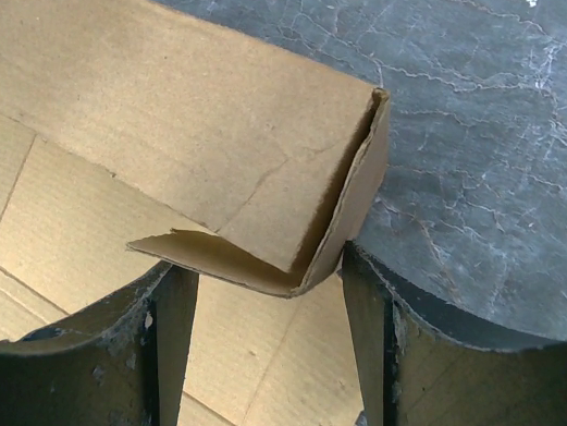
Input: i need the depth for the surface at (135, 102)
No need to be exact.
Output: 11 centimeters
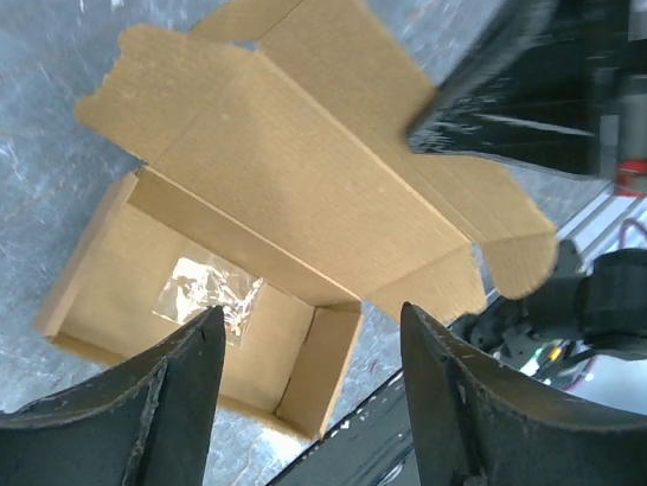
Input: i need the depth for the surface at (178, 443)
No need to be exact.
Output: 10 centimeters
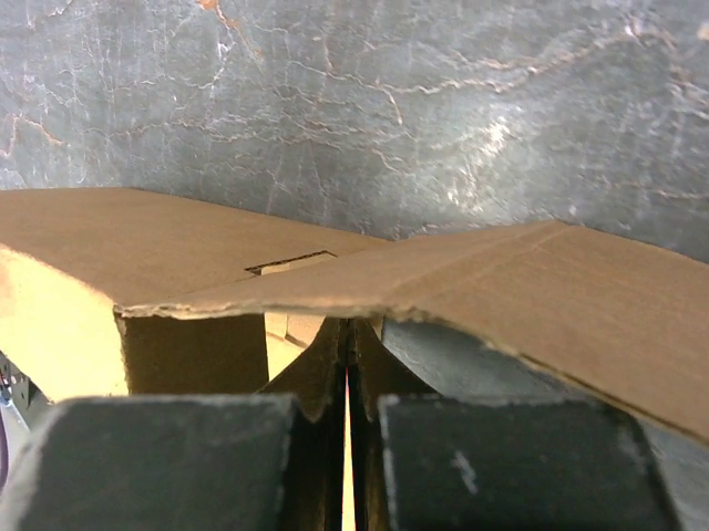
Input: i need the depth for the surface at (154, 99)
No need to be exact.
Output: 21 centimeters
